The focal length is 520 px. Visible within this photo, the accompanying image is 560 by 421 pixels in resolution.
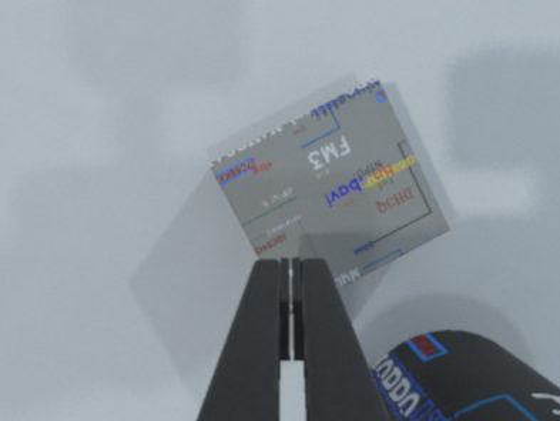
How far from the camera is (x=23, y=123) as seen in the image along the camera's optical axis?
0.187 metres

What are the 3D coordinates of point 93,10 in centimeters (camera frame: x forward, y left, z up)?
(18.5, 6.5, 7.0)

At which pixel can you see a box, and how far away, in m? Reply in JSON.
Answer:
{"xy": [334, 187], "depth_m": 0.169}

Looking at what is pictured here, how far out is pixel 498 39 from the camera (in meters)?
0.197

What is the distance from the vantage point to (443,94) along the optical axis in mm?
197

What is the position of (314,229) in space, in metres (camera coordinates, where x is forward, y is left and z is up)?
(0.169, -0.011, -0.006)

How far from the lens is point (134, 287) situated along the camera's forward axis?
0.641 feet

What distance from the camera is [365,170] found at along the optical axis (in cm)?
16.9

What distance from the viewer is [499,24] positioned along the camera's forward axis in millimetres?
196

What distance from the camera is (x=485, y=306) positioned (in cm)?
20.6

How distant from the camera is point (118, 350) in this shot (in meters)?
0.197
